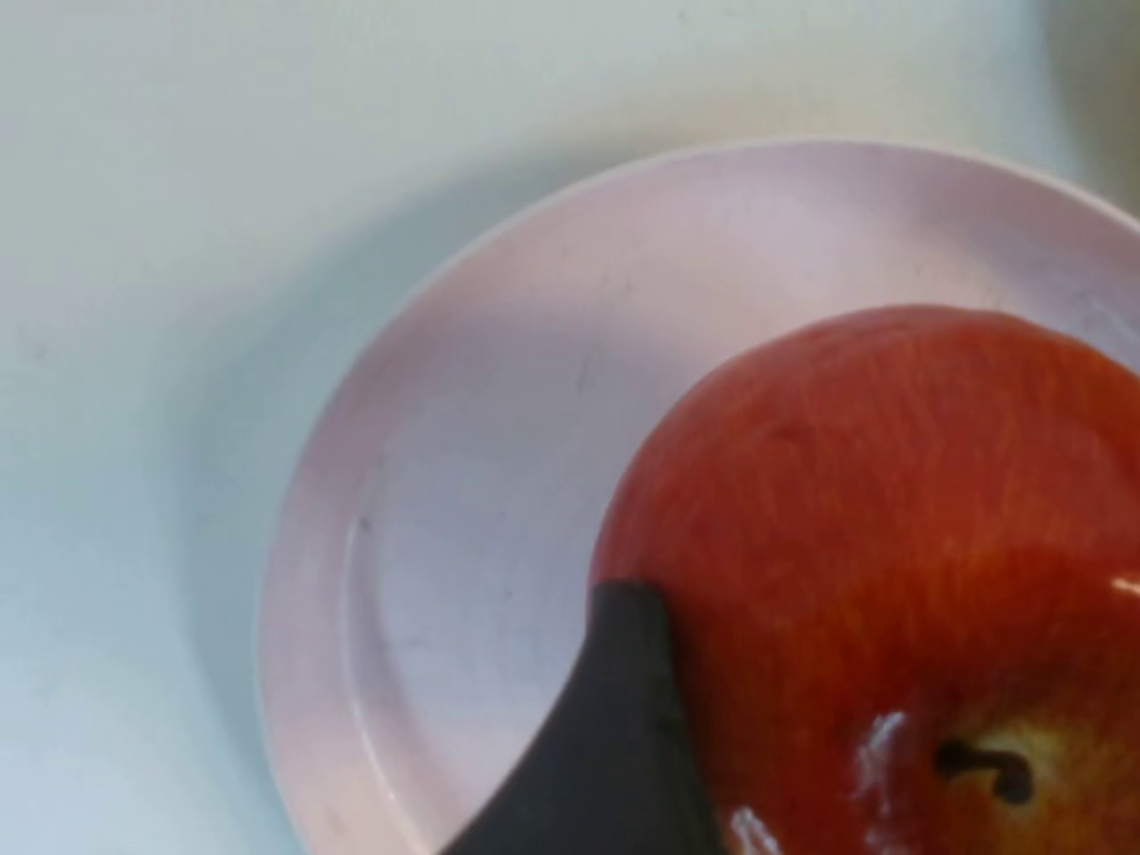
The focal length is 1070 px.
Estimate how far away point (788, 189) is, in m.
0.18
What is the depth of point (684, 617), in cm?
10.1
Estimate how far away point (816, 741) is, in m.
0.10
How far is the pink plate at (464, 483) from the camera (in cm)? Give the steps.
True size ≈ 15.6 cm
Opposite edges: (259, 680), (1009, 167)
Apparent size = √((1009 − 259)² + (680 − 167)²) = 909 px
Distance = focal length × true size / apparent size = 1070 × 15.6 / 909 = 18.4 cm
